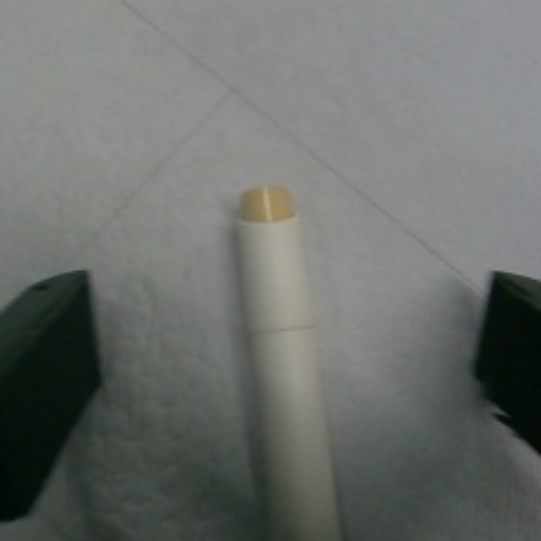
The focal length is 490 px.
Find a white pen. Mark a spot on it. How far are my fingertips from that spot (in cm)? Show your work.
Where the fingertips would meet: pixel (281, 298), depth ≈ 11.2 cm
White pen: pixel (287, 373), depth ≈ 9.7 cm
Ahead = object depth − fingertip depth = 9.7 − 11.2 = -1.5 cm
Right of the fingertips ≈ 0.0 cm
Down from the fingertips ≈ 1.4 cm
Total distance = √(ahead² + right² + down²) = √((-1.5)² + 0.0² + 1.4²) = 2.1 cm
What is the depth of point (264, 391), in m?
0.098
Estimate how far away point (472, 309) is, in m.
0.105
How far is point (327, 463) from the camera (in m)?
0.096
